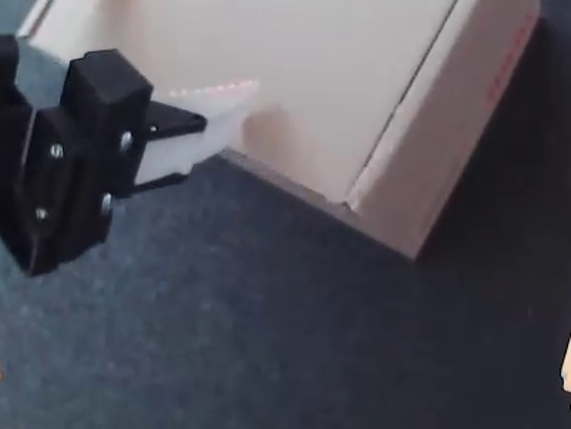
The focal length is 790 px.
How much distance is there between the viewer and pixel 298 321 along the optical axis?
1.095ft

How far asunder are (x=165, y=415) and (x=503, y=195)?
0.582 ft

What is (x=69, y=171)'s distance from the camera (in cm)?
19.2

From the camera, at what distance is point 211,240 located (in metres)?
0.358

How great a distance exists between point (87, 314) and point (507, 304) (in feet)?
0.651

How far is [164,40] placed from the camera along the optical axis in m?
0.282

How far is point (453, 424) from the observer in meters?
0.299

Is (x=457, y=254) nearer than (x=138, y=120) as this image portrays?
No

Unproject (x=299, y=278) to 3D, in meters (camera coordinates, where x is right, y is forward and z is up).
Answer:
(0.006, 0.338, -0.028)

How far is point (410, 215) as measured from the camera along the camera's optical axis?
28.9 centimetres

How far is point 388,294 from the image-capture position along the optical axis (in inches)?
12.71

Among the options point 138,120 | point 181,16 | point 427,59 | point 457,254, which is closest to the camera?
point 138,120

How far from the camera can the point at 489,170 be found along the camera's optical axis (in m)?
0.320

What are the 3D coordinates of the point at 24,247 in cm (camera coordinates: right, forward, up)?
(-7.2, 20.8, -0.9)

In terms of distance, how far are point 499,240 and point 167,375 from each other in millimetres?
159

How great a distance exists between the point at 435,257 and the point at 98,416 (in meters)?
0.174

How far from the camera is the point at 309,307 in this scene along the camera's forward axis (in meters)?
0.333

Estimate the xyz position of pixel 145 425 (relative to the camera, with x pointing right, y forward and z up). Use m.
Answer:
(-0.064, 0.347, -0.098)

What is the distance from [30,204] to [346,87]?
10.8cm

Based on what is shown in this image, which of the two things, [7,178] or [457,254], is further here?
[457,254]

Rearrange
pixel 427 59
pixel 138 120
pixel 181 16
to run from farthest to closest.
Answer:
pixel 181 16
pixel 427 59
pixel 138 120

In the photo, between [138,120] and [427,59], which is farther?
[427,59]

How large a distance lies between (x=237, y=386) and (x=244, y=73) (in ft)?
0.465
